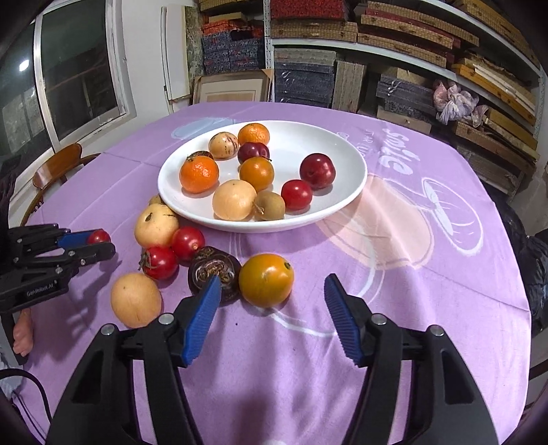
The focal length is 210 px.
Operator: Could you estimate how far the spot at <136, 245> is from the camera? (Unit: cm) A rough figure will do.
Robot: 19 cm
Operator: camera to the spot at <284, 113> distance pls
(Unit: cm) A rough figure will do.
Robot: 50 cm
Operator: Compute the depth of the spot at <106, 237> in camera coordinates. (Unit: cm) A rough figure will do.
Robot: 16 cm
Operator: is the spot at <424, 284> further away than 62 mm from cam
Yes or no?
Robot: Yes
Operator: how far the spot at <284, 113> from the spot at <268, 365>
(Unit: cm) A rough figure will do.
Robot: 55 cm
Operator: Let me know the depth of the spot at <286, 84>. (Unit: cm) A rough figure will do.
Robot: 115 cm
